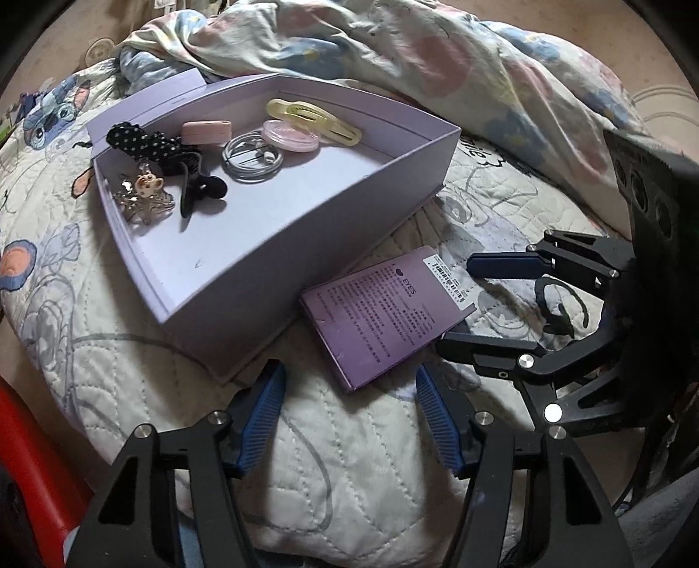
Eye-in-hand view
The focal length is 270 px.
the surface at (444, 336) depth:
0.127 m
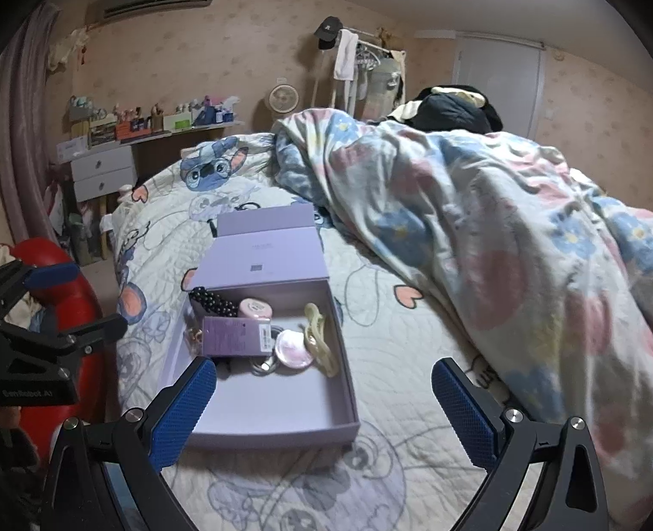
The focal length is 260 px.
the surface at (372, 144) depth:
0.611 m
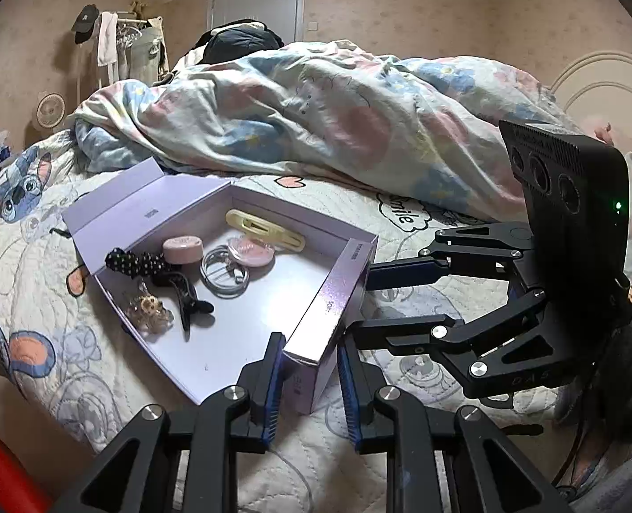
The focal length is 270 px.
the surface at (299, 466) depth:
0.155 m
